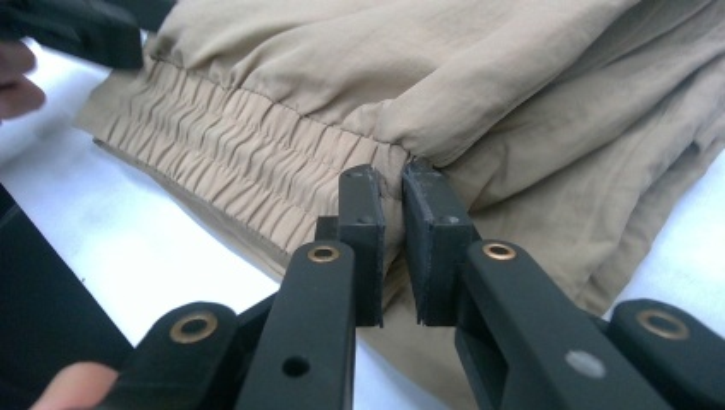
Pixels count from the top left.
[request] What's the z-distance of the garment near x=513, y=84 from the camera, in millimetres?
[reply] approx. 95 mm
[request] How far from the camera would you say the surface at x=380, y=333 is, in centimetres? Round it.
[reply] approx. 12 cm
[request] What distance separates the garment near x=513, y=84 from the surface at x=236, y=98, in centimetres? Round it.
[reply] approx. 12 cm
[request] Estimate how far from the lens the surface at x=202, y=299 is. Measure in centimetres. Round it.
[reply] approx. 16 cm
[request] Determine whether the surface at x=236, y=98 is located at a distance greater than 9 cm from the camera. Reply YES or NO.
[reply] YES
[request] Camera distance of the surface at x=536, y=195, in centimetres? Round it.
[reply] approx. 12 cm
